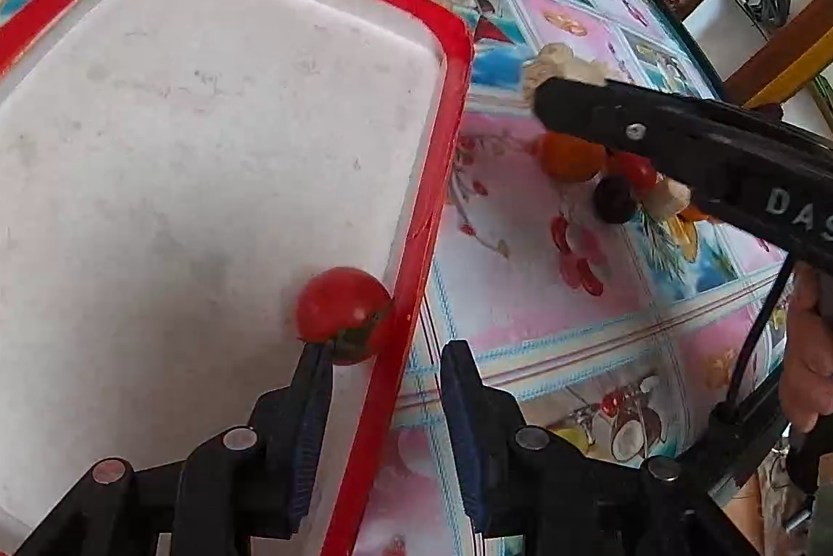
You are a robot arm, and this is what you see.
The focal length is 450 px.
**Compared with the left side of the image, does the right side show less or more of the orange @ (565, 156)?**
more

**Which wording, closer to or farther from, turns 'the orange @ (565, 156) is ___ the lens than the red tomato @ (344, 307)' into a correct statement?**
farther from

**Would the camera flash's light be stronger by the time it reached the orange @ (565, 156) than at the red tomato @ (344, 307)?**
no

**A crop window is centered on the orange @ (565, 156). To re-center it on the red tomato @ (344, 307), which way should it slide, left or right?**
left

